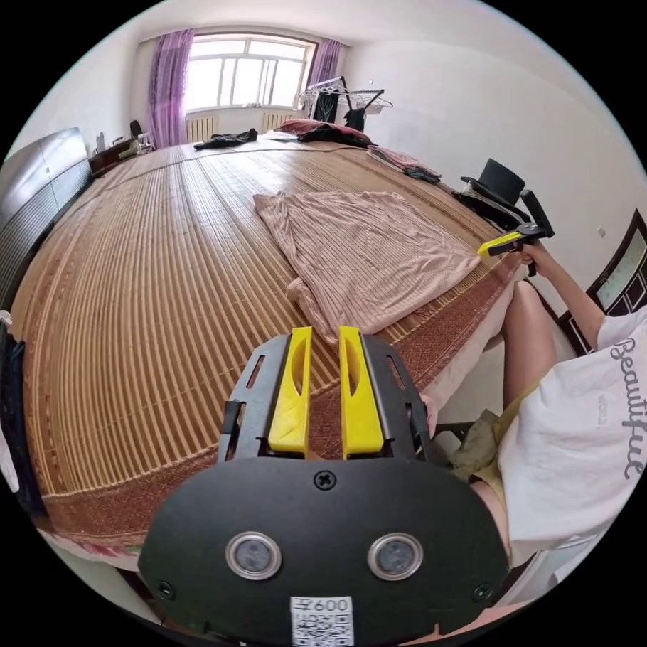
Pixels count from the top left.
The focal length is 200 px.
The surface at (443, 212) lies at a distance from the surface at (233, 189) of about 861 mm.
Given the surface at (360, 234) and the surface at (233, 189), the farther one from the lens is the surface at (233, 189).
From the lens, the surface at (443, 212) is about 740 mm away.
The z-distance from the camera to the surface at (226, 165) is 679 mm.
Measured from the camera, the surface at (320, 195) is 561 mm away.
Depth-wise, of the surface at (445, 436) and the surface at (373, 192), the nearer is the surface at (373, 192).
